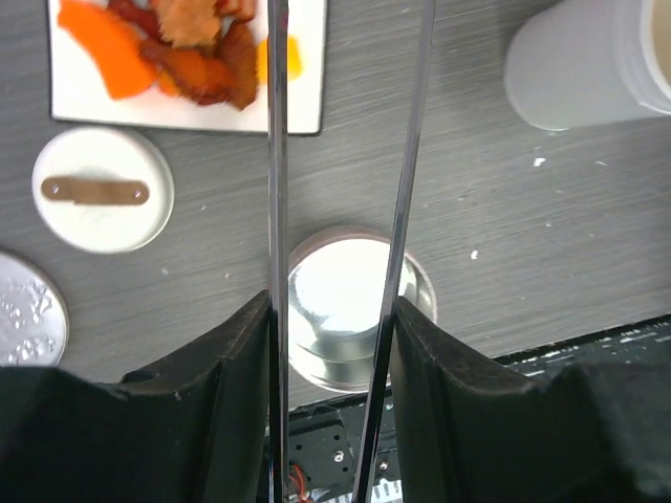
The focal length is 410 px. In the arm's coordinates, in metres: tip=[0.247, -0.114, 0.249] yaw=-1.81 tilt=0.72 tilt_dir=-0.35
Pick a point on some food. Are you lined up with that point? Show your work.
Food: pixel (101, 31)
Spot straight below the gripper: (305, 227)
Offset right in the picture ≈ -0.153 m
Offset up in the picture ≈ 0.150 m
Picture right, in the arm's axes = (cos(yaw), sin(yaw)) = (cos(-1.81), sin(-1.81)) = (-0.237, -0.972)
Picture up, in the arm's axes = (-sin(yaw), cos(yaw)) = (0.972, -0.237)
Move = offset right * picture right + offset up * picture up = -0.153 * (-0.237, -0.972) + 0.150 * (0.972, -0.237) = (0.182, 0.113) m
New position = tip + move = (0.247, -0.114) + (0.182, 0.113) = (0.429, -0.001) m
Distance to move = sqrt(0.182^2 + 0.113^2) = 0.214 m
Lined up (within 0.02 m)? 0.214 >= 0.02, so no
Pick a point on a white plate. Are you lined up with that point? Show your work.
White plate: pixel (80, 99)
Spot straight below the gripper: (305, 227)
Offset right in the picture ≈ -0.179 m
Offset up in the picture ≈ 0.104 m
Picture right, in the arm's axes = (cos(yaw), sin(yaw)) = (cos(-1.81), sin(-1.81)) = (-0.237, -0.972)
Picture up, in the arm's axes = (-sin(yaw), cos(yaw)) = (0.972, -0.237)
Move = offset right * picture right + offset up * picture up = -0.179 * (-0.237, -0.972) + 0.104 * (0.972, -0.237) = (0.144, 0.149) m
New position = tip + move = (0.247, -0.114) + (0.144, 0.149) = (0.391, 0.035) m
Distance to move = sqrt(0.144^2 + 0.149^2) = 0.207 m
Lined up (within 0.02 m)? 0.207 >= 0.02, so no
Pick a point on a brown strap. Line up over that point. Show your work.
Brown strap: pixel (124, 193)
Spot straight below the gripper: (305, 227)
Offset right in the picture ≈ -0.148 m
Offset up in the picture ≈ 0.031 m
Picture right, in the arm's axes = (cos(yaw), sin(yaw)) = (cos(-1.81), sin(-1.81)) = (-0.237, -0.972)
Picture up, in the arm's axes = (-sin(yaw), cos(yaw)) = (0.972, -0.237)
Move = offset right * picture right + offset up * picture up = -0.148 * (-0.237, -0.972) + 0.031 * (0.972, -0.237) = (0.065, 0.137) m
New position = tip + move = (0.247, -0.114) + (0.065, 0.137) = (0.312, 0.023) m
Distance to move = sqrt(0.065^2 + 0.137^2) = 0.152 m
Already lined up (within 0.02 m)? 0.152 >= 0.02, so no
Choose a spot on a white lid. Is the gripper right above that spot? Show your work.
White lid: pixel (106, 154)
Spot straight below the gripper: (305, 227)
Offset right in the picture ≈ -0.161 m
Offset up in the picture ≈ 0.062 m
Picture right, in the arm's axes = (cos(yaw), sin(yaw)) = (cos(-1.81), sin(-1.81)) = (-0.237, -0.972)
Picture up, in the arm's axes = (-sin(yaw), cos(yaw)) = (0.972, -0.237)
Move = offset right * picture right + offset up * picture up = -0.161 * (-0.237, -0.972) + 0.062 * (0.972, -0.237) = (0.098, 0.142) m
New position = tip + move = (0.247, -0.114) + (0.098, 0.142) = (0.345, 0.028) m
Distance to move = sqrt(0.098^2 + 0.142^2) = 0.173 m
Lined up (within 0.02 m)? 0.173 >= 0.02, so no
